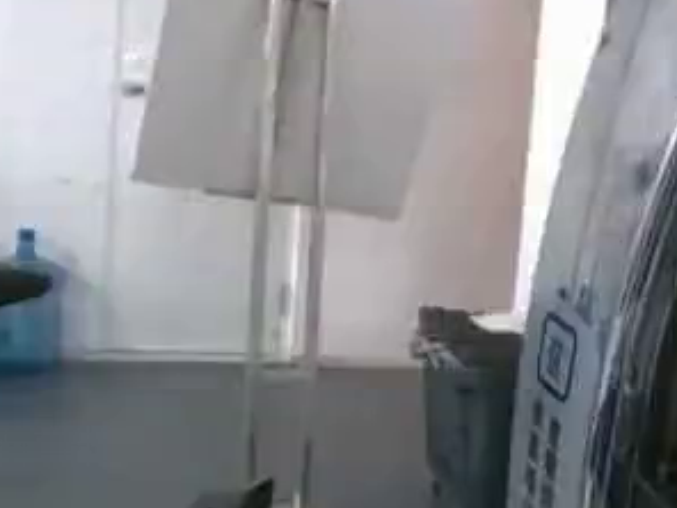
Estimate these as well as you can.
The spot at pixel (40, 346) sits 3.21 meters from the camera.
Going straight from the spot at pixel (241, 262) to the spot at pixel (40, 346) covers 0.90 meters.
Given the spot at pixel (204, 115) and the spot at pixel (241, 262), the farther one from the lens is the spot at pixel (241, 262).
Relative to the camera, the spot at pixel (385, 5) sits at a depth of 1.54 meters.
From the viewpoint of this photo, the spot at pixel (85, 229) is 3.32 meters away.
From the viewpoint of this photo, the spot at pixel (76, 216) is 3.31 meters away.
